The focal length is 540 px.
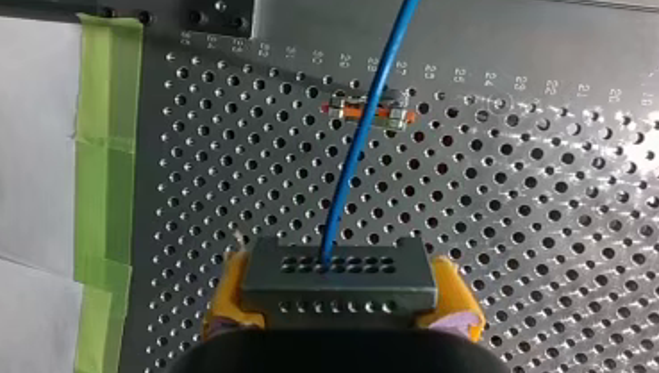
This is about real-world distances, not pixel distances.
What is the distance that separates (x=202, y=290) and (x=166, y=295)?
0.105 feet

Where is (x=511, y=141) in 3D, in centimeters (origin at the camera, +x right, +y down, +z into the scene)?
(12.5, -3.1, 37.0)

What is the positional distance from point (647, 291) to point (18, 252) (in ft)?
1.618

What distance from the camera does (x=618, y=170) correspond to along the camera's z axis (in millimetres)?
361

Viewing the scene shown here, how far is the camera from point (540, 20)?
0.354 metres

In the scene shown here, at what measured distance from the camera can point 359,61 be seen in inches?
14.94

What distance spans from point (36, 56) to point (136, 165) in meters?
0.115

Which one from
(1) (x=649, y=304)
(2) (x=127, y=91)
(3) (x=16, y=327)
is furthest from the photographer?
(3) (x=16, y=327)

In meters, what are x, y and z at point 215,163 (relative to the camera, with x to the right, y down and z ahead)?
(-0.088, -0.018, 0.413)

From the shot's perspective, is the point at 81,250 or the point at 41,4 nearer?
the point at 41,4

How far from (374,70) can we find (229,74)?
10.7 cm

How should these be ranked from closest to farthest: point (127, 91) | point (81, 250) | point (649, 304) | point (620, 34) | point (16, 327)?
1. point (620, 34)
2. point (649, 304)
3. point (127, 91)
4. point (81, 250)
5. point (16, 327)

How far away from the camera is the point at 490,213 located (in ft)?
1.252

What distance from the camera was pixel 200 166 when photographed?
41.5 cm

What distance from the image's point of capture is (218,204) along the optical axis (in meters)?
0.418

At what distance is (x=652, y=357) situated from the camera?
37.9 centimetres

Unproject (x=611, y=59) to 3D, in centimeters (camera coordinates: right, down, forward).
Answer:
(18.2, -8.2, 35.0)

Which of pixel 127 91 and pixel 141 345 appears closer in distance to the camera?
pixel 127 91

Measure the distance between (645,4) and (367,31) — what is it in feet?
0.579

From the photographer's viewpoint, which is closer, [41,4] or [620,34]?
[620,34]

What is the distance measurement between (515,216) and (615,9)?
147mm

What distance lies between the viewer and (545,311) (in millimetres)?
389

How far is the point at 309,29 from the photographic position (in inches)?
15.03
